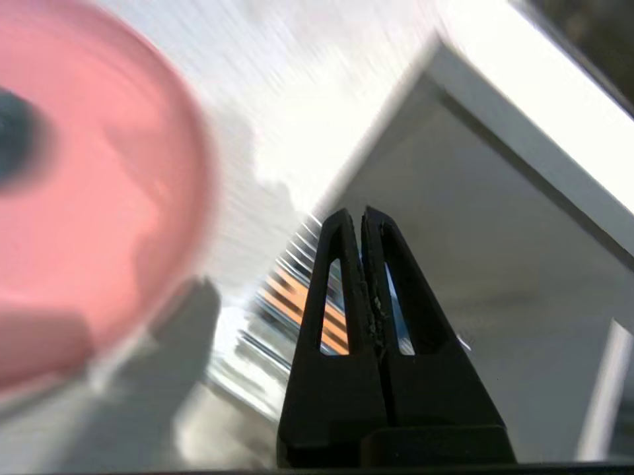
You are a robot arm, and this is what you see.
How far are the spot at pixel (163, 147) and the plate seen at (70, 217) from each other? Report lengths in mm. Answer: 62
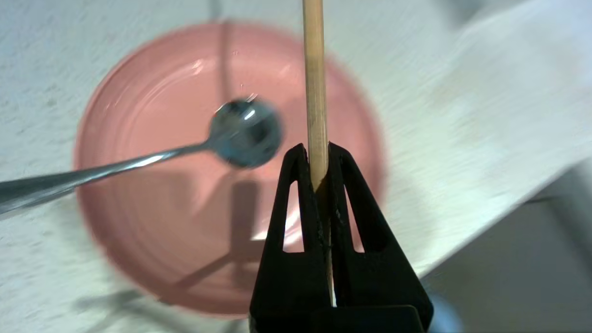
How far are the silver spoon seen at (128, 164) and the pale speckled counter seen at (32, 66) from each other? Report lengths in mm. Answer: 105
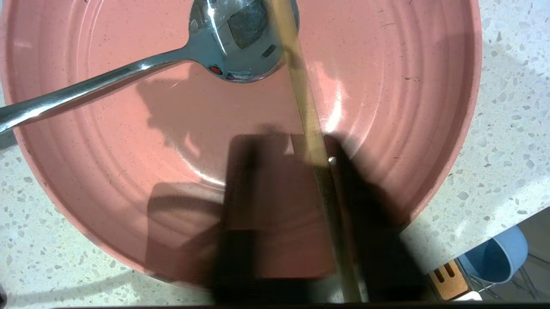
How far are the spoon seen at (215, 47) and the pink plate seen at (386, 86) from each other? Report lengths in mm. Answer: 84
